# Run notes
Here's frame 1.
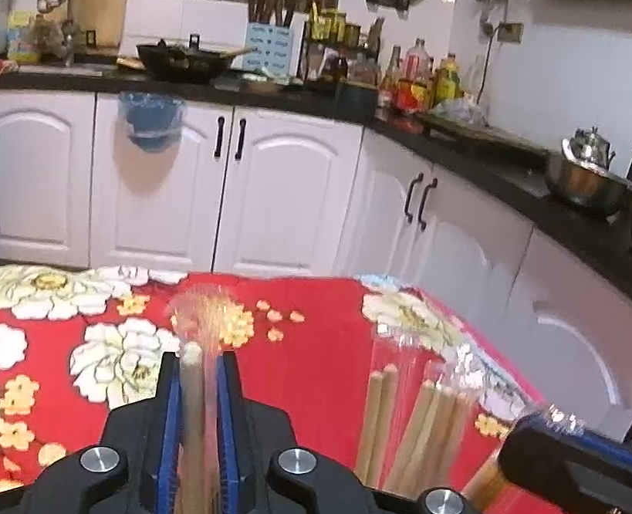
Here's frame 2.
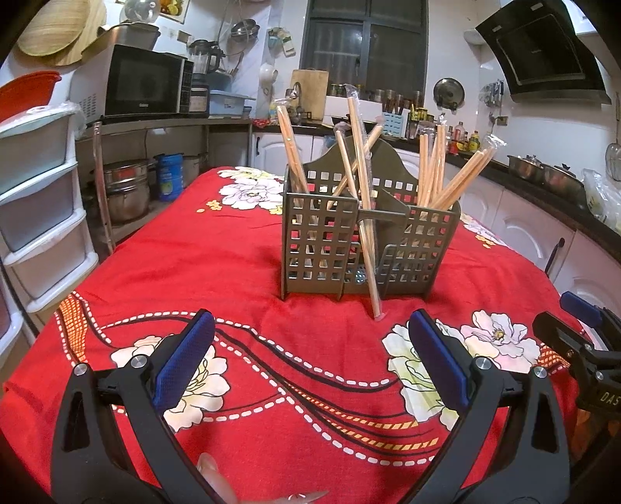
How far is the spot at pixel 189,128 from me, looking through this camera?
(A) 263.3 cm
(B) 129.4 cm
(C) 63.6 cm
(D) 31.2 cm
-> B
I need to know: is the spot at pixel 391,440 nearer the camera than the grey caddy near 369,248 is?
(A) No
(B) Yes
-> B
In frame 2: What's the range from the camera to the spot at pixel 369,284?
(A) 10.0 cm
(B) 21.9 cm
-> B
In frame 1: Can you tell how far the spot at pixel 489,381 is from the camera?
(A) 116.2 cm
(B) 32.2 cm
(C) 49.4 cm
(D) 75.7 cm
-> C
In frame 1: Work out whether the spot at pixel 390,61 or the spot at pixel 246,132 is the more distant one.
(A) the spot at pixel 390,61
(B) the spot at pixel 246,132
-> A
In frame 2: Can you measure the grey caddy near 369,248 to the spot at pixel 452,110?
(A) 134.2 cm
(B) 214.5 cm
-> B
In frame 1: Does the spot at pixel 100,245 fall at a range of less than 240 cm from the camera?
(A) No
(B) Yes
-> B
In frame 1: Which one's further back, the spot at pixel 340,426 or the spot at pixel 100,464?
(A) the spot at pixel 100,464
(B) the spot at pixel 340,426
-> B
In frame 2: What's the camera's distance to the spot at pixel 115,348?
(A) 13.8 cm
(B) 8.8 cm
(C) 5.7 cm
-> A
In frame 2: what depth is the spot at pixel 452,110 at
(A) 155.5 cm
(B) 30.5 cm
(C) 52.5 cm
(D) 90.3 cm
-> A
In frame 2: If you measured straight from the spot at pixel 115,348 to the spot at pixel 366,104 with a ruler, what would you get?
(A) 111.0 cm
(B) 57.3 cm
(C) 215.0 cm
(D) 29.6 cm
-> C
